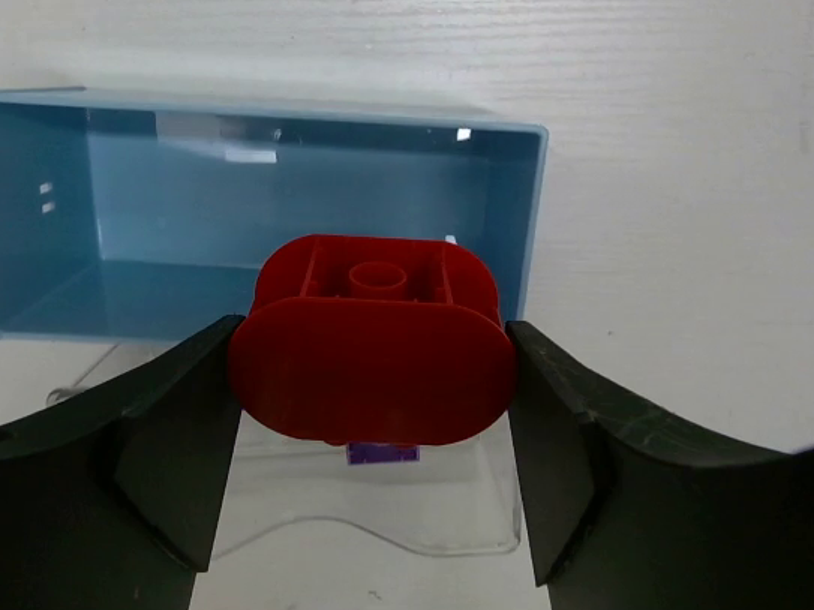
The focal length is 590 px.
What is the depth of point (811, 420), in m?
0.28
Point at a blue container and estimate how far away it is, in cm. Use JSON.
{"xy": [18, 200], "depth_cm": 18.7}
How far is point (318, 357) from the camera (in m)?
0.12
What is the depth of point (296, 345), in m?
0.12
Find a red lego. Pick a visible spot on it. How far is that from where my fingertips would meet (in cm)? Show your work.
Where the fingertips would meet: at (375, 332), depth ≈ 14.9 cm
Red lego: at (372, 337), depth ≈ 12.3 cm
Forward = object depth - fingertip depth = 12.3 - 14.9 = -2.6 cm
Right of the fingertips ≈ 0.0 cm
Down from the fingertips ≈ -0.2 cm
Total distance = √(forward² + right² + down²) = √((-2.6)² + 0.0² + (-0.2)²) = 2.6 cm
